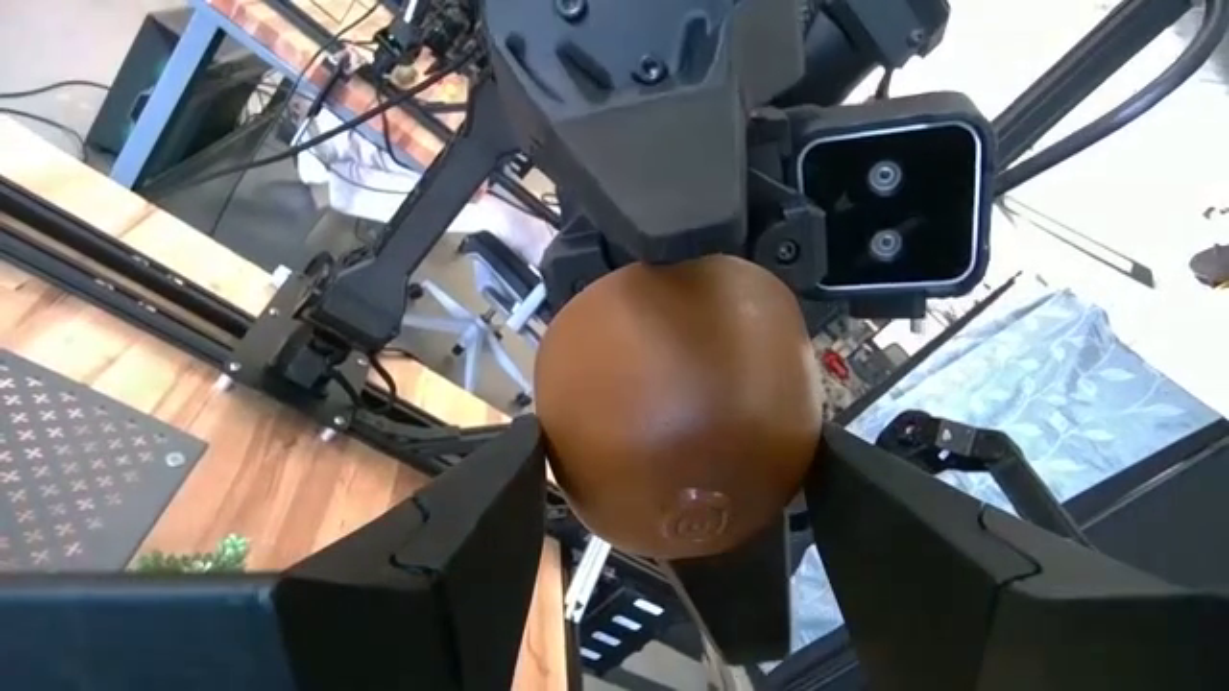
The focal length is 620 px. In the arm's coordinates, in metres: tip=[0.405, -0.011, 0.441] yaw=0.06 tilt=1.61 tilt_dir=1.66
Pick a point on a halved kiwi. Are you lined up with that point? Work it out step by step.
Halved kiwi: pixel (676, 415)
Where the gripper would land if lowered straight down: (676, 459)
Offset right in the picture: about -0.011 m
Offset up in the picture: about -0.015 m (measured in the arm's xy plane; from this camera angle, the point appears above the landing spot)
Picture right, in the arm's axes = (cos(yaw), sin(yaw)) = (cos(0.06), sin(0.06)) = (0.998, 0.060)
Picture up, in the arm's axes = (-sin(yaw), cos(yaw)) = (-0.060, 0.998)
Move = offset right * picture right + offset up * picture up = -0.011 * (0.998, 0.060) + (-0.015) * (-0.060, 0.998) = (-0.010, -0.016) m
Target = tip + move = (0.405, -0.011) + (-0.010, -0.016) = (0.395, -0.027) m
Length of the move = sqrt((-0.010)^2 + (-0.016)^2) = 0.019 m
Lined up (within 0.02 m)? 0.019 < 0.02, so yes
